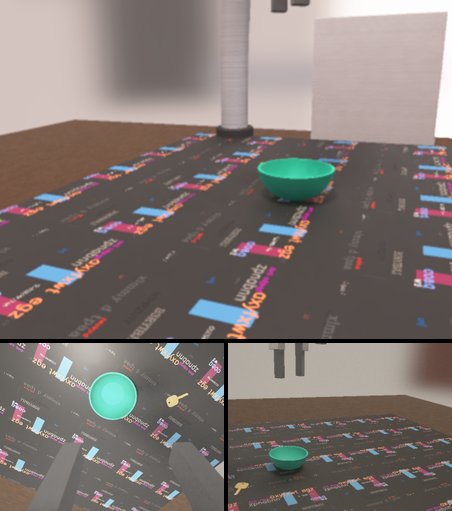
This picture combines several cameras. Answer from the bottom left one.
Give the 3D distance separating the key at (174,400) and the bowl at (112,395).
Roughly 15 centimeters

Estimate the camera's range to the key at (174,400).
Roughly 32 centimeters

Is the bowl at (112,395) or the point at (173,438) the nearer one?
The bowl at (112,395)

